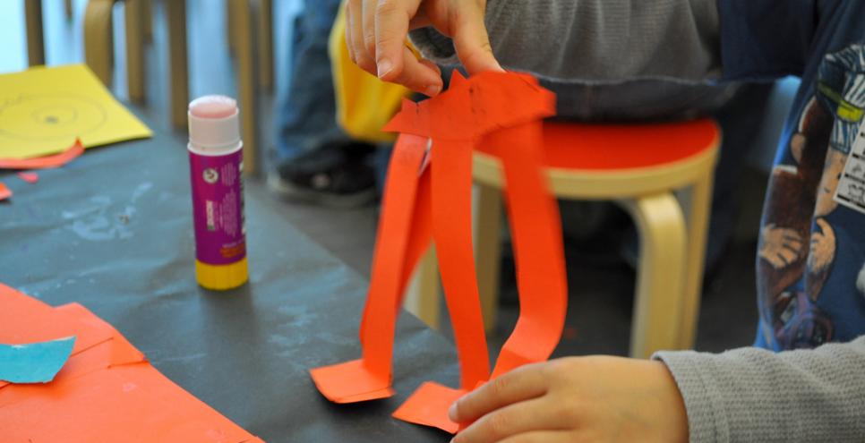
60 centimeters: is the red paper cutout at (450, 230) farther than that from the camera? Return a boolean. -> True
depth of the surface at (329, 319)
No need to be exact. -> 87 centimeters
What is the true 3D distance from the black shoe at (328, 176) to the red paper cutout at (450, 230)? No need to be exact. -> 120 centimeters
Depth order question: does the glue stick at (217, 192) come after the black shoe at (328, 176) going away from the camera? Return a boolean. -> False
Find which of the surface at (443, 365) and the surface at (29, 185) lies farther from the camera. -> The surface at (29, 185)
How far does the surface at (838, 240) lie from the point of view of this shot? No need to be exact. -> 91 centimeters
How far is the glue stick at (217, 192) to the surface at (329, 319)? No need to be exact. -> 10 centimeters
